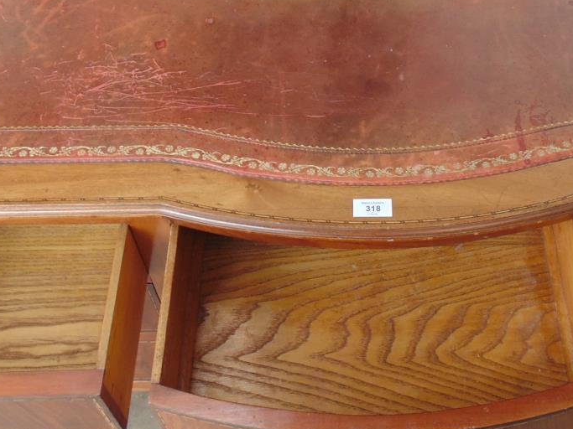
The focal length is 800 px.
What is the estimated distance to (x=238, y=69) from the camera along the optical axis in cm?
90

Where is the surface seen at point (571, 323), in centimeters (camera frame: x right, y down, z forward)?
(33, 13, 92)

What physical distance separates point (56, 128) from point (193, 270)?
0.76ft

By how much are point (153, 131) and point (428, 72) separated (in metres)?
0.31

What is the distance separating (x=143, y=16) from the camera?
0.96 m

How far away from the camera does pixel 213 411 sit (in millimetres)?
798

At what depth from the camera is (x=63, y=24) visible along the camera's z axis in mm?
959

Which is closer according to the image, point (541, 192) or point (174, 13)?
point (541, 192)

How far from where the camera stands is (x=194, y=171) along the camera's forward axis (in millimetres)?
832

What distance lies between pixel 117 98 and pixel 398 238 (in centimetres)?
35

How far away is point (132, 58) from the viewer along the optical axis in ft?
3.03

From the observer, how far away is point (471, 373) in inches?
36.8

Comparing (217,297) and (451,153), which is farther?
(217,297)

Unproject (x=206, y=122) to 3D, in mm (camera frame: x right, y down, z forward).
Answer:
(-83, -99, 862)

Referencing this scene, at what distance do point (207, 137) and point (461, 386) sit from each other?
0.41 meters

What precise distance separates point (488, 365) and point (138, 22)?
0.58 m

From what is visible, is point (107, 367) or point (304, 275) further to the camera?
point (304, 275)

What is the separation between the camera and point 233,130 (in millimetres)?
854

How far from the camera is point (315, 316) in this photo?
99cm

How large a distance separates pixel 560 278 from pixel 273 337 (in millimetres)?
355

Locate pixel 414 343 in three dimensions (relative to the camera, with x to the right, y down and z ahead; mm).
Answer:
(153, 154, 960)
